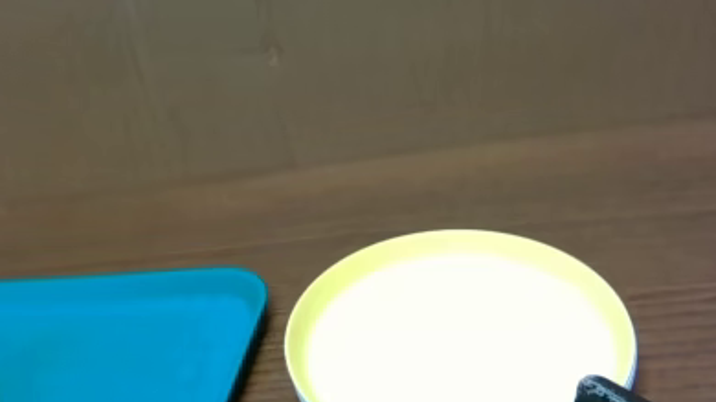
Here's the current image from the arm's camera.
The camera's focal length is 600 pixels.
z offset the surface at 81,114 from the surface at 151,395: 0.292m
z offset the surface at 472,15 from the surface at 533,373: 0.235m
range the surface at 145,217 to the surface at 197,13: 0.215m
